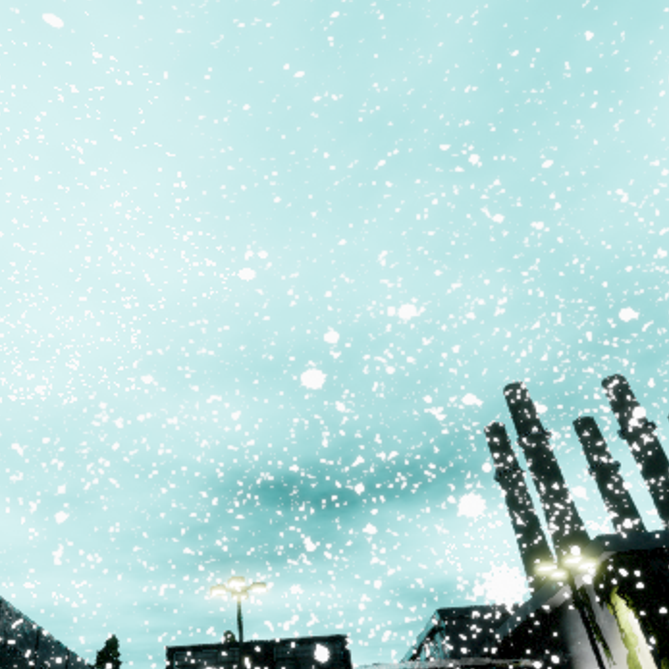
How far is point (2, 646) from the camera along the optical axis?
3848 cm

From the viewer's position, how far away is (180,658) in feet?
113

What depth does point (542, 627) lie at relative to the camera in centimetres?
3509

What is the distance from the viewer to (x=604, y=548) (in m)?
27.3

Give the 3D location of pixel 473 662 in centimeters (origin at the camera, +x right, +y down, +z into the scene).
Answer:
(780, 1955, 3645)

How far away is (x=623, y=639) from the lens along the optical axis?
27.8m

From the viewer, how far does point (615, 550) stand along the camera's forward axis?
27.3 meters

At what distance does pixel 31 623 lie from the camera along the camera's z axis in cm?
4347

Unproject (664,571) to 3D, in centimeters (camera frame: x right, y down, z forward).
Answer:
(1371, 1041, 2802)

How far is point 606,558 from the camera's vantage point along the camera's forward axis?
27.9 m

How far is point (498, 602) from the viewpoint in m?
2.54
